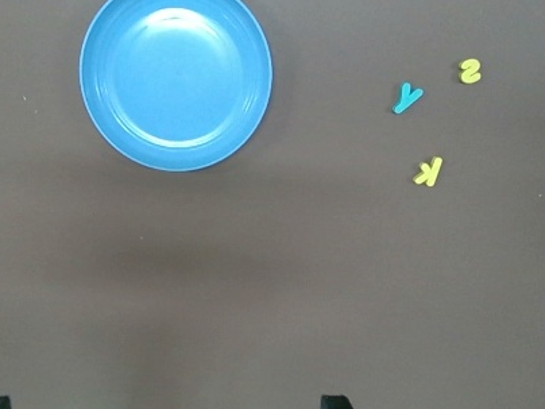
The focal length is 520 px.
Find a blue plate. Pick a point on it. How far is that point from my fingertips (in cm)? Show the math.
Where the fingertips would meet: at (168, 407), depth ~ 16.4 cm
Blue plate: at (174, 56), depth ~ 54.3 cm
Ahead = object depth - fingertip depth = 54.3 - 16.4 = 37.9 cm
Right of the fingertips ~ -1.7 cm
Down from the fingertips ~ -22.2 cm
Distance = sqrt(ahead**2 + right**2 + down**2) = sqrt(37.9**2 + (-1.7)**2 + (-22.2)**2) = 44.0 cm
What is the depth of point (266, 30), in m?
0.541
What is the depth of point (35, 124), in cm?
57.6
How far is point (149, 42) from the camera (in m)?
0.540
